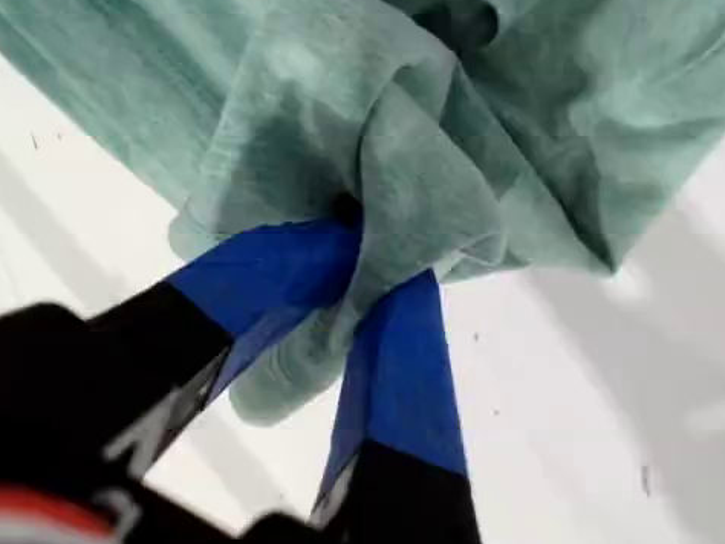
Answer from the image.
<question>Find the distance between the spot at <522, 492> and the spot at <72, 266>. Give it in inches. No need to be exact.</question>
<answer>9 inches</answer>
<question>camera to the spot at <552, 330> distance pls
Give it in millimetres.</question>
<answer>218 millimetres</answer>
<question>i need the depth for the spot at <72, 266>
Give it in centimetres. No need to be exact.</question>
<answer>36 centimetres</answer>
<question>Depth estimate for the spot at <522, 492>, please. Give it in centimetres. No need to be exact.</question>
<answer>25 centimetres</answer>
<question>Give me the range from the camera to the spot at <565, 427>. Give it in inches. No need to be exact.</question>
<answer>9 inches</answer>
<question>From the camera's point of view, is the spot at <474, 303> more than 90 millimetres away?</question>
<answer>Yes</answer>
